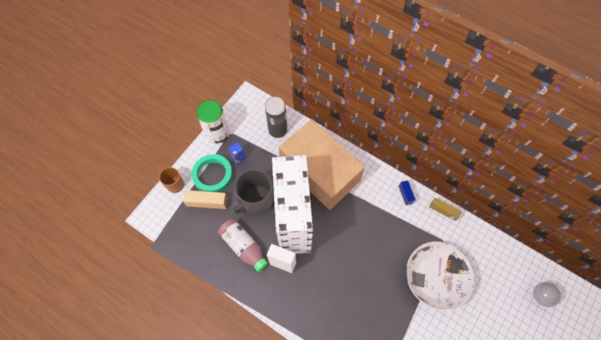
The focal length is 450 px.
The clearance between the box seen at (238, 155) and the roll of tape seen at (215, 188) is 18 mm.
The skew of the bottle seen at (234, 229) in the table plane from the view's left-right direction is 47 deg.
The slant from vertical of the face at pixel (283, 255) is 90 deg.
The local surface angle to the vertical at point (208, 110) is 90 deg.
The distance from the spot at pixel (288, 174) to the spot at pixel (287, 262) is 194 mm.
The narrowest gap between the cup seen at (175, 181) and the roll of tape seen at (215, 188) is 24 mm.
